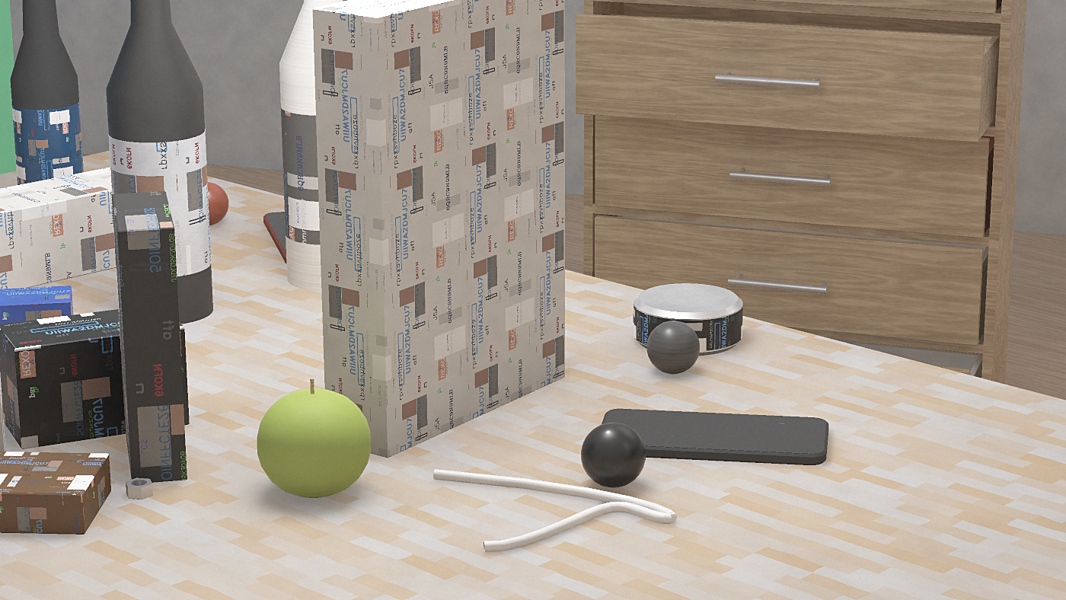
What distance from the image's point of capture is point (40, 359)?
163.7 cm

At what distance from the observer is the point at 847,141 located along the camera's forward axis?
335.4cm

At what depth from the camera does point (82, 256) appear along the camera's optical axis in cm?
204.5

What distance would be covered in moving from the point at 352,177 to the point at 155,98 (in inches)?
13.08

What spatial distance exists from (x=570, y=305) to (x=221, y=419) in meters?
0.367

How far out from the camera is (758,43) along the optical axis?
10.700 ft

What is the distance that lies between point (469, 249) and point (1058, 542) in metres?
0.451

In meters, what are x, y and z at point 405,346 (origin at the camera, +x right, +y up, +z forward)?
(-0.086, -0.032, 1.625)

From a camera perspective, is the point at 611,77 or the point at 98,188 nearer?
the point at 98,188

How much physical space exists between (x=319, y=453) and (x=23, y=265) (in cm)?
57.7

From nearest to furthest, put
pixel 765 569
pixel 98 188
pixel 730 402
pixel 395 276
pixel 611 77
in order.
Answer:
pixel 765 569, pixel 395 276, pixel 730 402, pixel 98 188, pixel 611 77

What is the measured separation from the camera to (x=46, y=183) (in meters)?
2.075

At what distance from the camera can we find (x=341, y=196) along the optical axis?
159.7 centimetres

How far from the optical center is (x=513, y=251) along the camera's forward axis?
5.602 ft

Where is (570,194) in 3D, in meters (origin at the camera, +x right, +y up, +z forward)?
(0.077, 0.214, 4.865)

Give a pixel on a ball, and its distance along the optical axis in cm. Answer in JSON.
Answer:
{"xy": [673, 347], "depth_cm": 177.3}

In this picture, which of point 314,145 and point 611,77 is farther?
point 611,77

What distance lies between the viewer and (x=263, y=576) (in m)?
1.442
